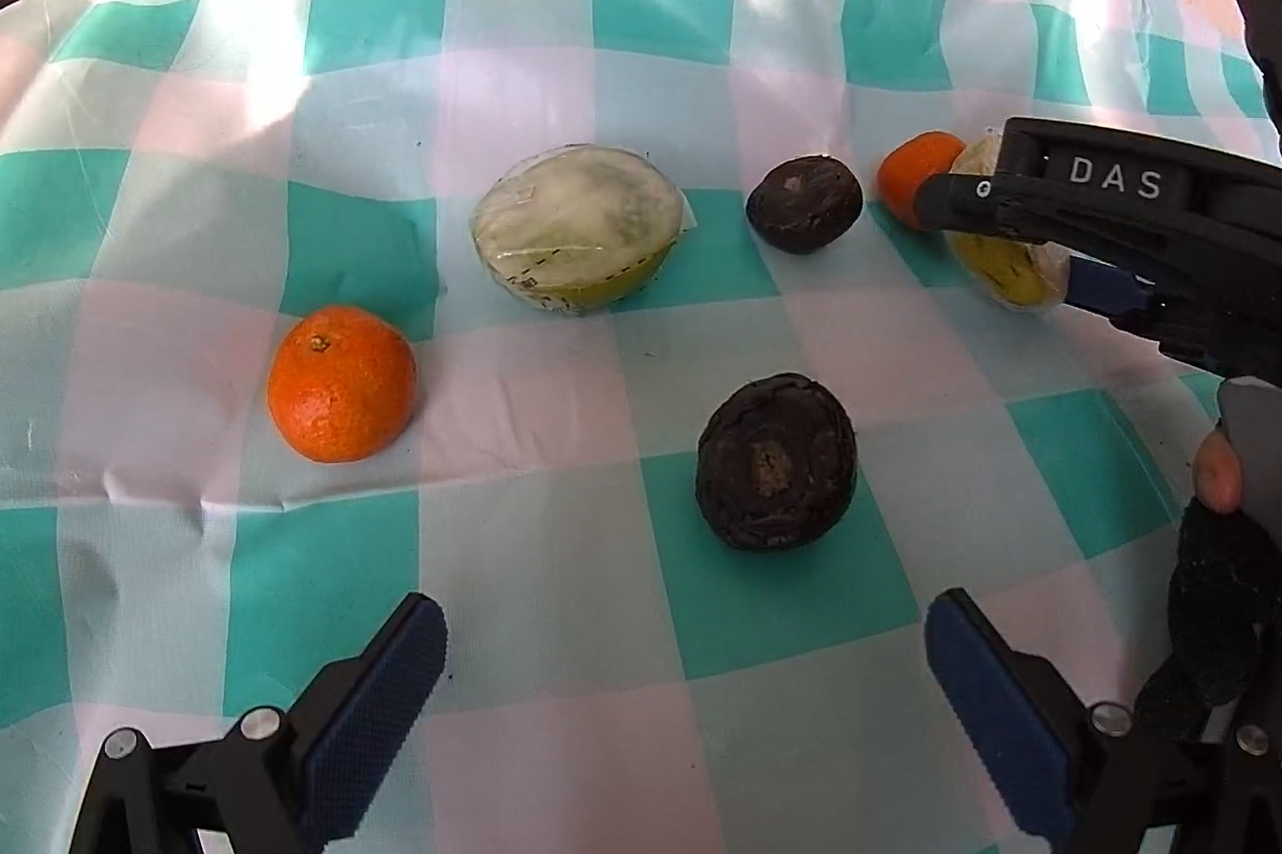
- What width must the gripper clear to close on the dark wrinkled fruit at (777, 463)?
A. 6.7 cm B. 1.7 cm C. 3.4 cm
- C. 3.4 cm
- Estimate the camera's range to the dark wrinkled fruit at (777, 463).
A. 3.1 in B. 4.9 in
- B. 4.9 in
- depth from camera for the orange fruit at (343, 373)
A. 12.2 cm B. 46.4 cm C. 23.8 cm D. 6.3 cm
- A. 12.2 cm
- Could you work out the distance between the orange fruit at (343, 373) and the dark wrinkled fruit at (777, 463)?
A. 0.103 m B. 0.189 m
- A. 0.103 m
